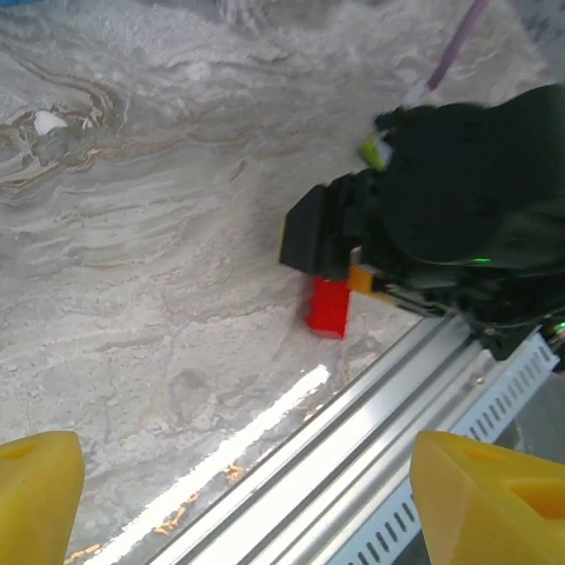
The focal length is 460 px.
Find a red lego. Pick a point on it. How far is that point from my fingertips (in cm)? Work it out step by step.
Where the fingertips would meet: at (246, 456), depth ≈ 9.3 cm
Red lego: at (326, 318), depth ≈ 35.8 cm
Forward = object depth − fingertip depth = 35.8 − 9.3 = 26.5 cm
Right of the fingertips ≈ 6.6 cm
Down from the fingertips ≈ -0.8 cm
Total distance = √(forward² + right² + down²) = √(26.5² + 6.6² + (-0.8)²) = 27.3 cm
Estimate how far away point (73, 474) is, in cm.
8.9
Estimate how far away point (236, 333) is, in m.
0.351
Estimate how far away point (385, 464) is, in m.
0.376
